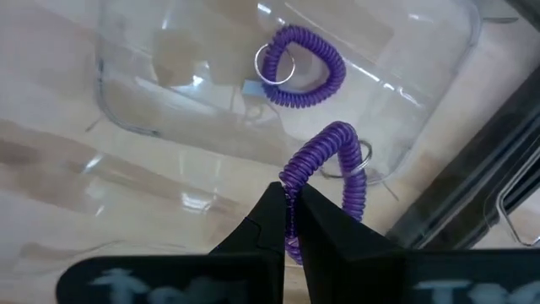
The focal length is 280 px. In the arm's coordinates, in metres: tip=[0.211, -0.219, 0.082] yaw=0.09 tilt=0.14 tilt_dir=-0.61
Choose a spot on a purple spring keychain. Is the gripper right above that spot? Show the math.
Purple spring keychain: pixel (325, 156)
Where the gripper would land: (270, 119)
Error right in the image: about 0.011 m
Error up in the image: about 0.016 m, after correcting for the viewing angle (in raw pixels, the point is below the landing spot)
Image right, in the arm's axes = (cos(yaw), sin(yaw)) = (cos(0.09), sin(0.09)) = (0.996, 0.090)
Image up, in the arm's axes = (-sin(yaw), cos(yaw)) = (-0.090, 0.996)
Move = error right * image right + error up * image up = 0.011 * (0.996, 0.090) + 0.016 * (-0.090, 0.996) = (0.010, 0.017) m
New position = tip + move = (0.211, -0.219) + (0.010, 0.017) = (0.221, -0.202) m
Length of the move = sqrt(0.010^2 + 0.017^2) = 0.01972 m
Lined up (within 0.02 m)? 0.01972 < 0.02, so yes
